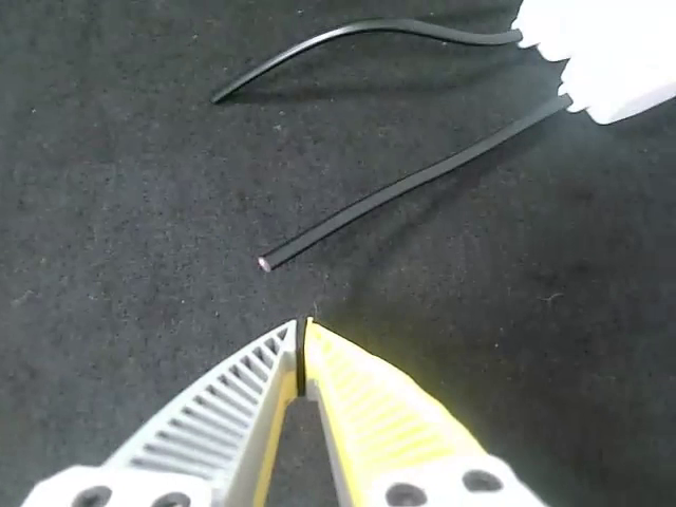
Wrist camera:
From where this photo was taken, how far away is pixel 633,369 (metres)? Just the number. 0.153
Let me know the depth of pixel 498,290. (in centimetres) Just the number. 16.2
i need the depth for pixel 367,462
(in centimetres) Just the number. 8.1
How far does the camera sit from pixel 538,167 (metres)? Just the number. 0.176
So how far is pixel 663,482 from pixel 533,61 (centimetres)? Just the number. 15.3
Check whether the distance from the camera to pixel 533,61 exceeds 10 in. No.
